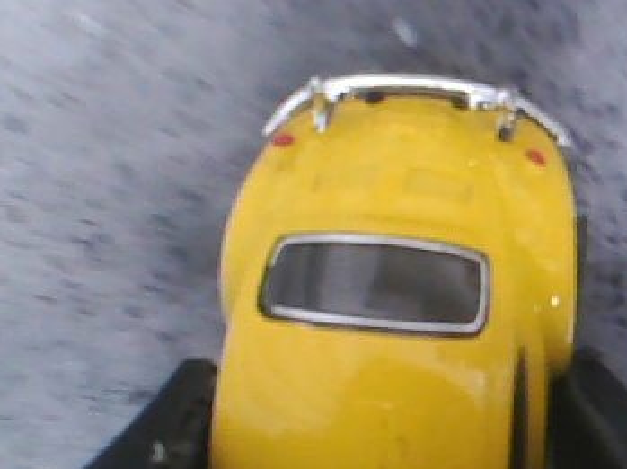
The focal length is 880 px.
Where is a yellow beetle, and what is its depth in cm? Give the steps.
Position in the image: (397, 261)
Opposite edges: (220, 375), (546, 395)
Size in the image = sqrt((546 - 220)^2 + (395 - 375)^2) = 327 px
Actual size ≈ 3.6 cm
Depth = focal length * actual size / size in the image = 880 * 3.6 / 327 = 9.7 cm
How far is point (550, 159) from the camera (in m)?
0.11
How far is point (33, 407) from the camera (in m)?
0.16
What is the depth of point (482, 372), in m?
0.09
